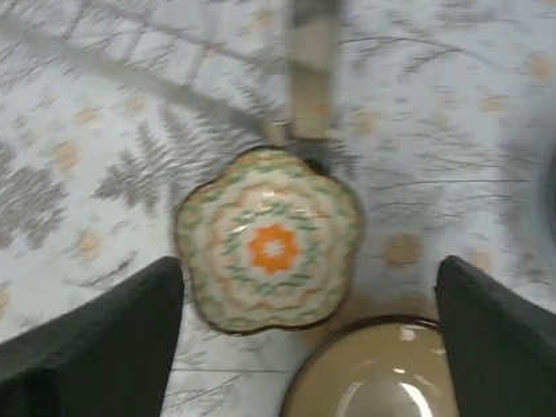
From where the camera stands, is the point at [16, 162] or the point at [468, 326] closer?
The point at [468, 326].
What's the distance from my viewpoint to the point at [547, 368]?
3.0in.
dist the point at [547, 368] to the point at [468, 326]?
1.5in.
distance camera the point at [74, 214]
13.8in.
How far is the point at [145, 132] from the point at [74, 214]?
2.5in.
